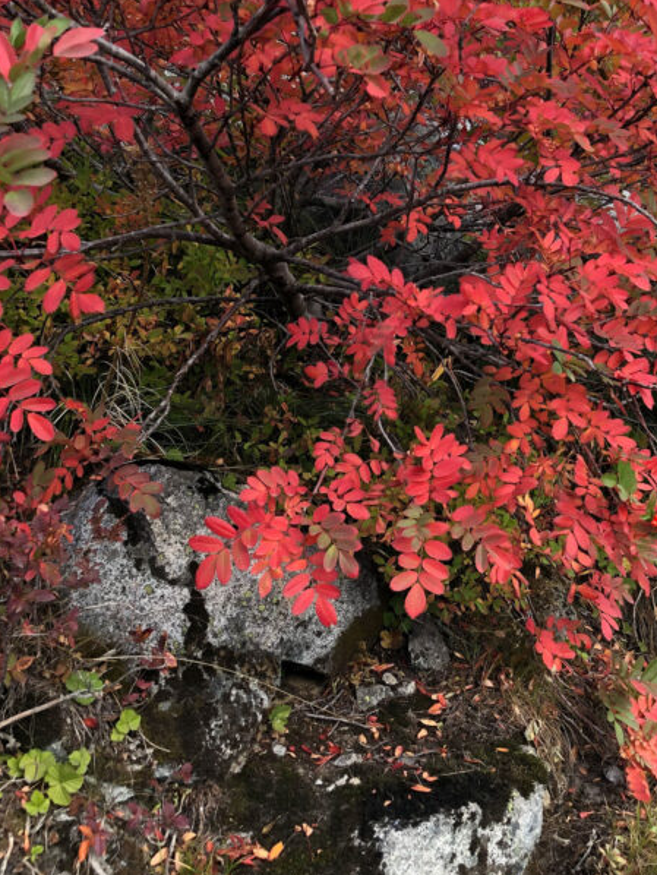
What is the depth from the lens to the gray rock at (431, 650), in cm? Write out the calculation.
Opposite edges: (418, 618), (439, 678)
True size across the line of sight ≈ 20.9 cm
Apparent size = √((439 - 418)² + (678 - 618)²) = 64 px
Focal length ≈ 810 px
Distance from the camera = focal length · true size / apparent size = 810 · 20.9 / 64 = 264.5 cm
